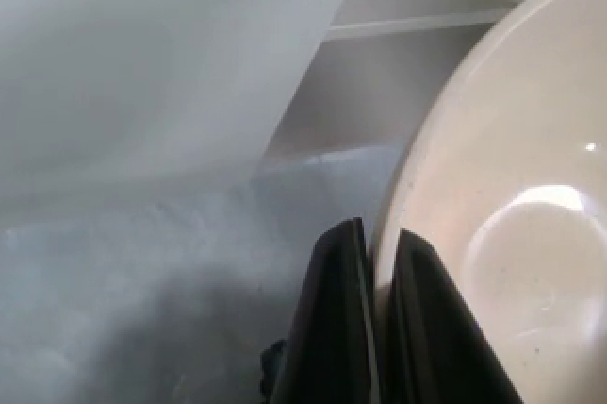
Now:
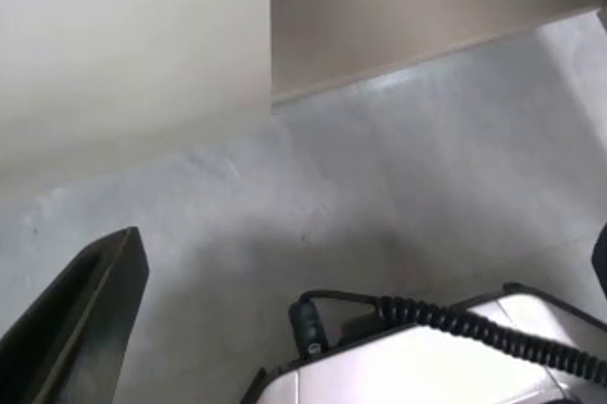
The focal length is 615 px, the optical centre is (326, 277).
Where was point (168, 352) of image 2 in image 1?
[118, 391]
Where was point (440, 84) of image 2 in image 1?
[392, 163]
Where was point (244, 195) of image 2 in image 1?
[208, 245]
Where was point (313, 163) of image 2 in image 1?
[275, 222]
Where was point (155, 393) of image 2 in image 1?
out of view
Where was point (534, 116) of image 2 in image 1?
hidden
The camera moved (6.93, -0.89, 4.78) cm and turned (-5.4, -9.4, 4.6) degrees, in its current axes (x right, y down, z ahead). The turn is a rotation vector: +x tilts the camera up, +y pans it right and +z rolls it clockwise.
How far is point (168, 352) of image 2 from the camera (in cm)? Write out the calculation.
In image 1: (118, 391)
Lens distortion: small
Without the rotation = (118, 391) rotated by (5.4, 9.4, -4.6) degrees = (234, 340)
Parallax in x = 234 - 168 = 66 px
Pixels from centre = 234 - 326 = -92 px
Depth = (focal length * move right - pixels from centre * move ahead) / parallax = (615 * 6.93 - (-92) * 4.78) / 66 = (4261.95 - (-439.76)) / 66 = 4701.71 / 66 = 71.2 cm
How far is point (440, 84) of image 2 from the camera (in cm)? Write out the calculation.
In image 1: (392, 163)
Lens distortion: small
Without the rotation = (392, 163) rotated by (5.4, 9.4, -4.6) degrees = (487, 88)
Parallax in x = 487 - 440 = 47 px
Pixels from centre = 487 - 326 = 161 px
Depth = (focal length * move right - pixels from centre * move ahead) / parallax = (615 * 6.93 - 161 * 4.78) / 47 = (4261.95 - 769.58) / 47 = 3492.37 / 47 = 74.3 cm
